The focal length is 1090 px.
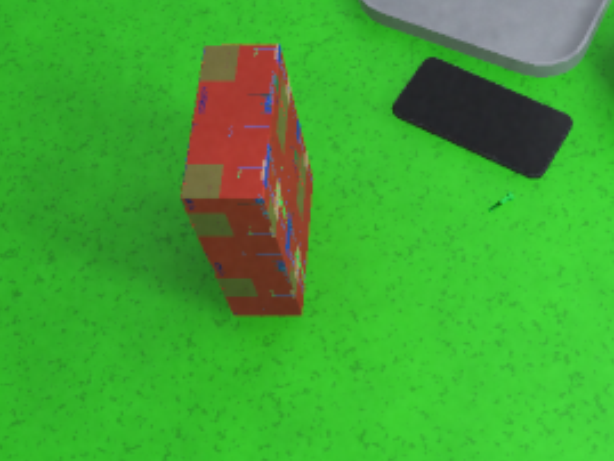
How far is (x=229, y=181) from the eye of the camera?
2.554 feet

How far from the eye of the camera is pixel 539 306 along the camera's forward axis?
919 mm

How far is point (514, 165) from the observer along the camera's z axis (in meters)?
0.978

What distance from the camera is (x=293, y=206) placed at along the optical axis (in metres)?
0.897

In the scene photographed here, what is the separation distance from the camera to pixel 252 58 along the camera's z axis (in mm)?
829
